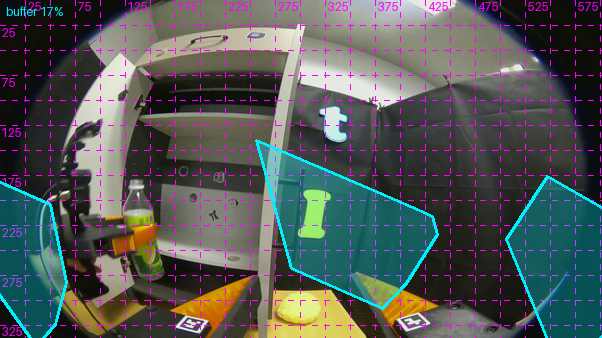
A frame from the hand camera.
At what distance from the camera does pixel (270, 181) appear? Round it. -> It's about 23 cm away.
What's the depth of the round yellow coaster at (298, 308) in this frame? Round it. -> About 54 cm.
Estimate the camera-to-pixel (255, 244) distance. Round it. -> It's 69 cm away.
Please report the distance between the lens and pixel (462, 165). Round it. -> That's 66 cm.
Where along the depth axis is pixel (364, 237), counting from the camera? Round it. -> I'd estimate 115 cm.
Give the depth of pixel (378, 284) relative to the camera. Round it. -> I'd estimate 10 cm.
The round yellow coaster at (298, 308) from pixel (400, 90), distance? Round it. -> That's roughly 224 cm.
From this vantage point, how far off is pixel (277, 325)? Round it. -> Close to 49 cm.
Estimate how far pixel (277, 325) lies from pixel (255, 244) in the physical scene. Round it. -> The distance is about 39 cm.
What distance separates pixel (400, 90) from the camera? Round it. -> 172 cm from the camera.
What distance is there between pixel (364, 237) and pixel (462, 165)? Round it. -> Somewhere around 81 cm.
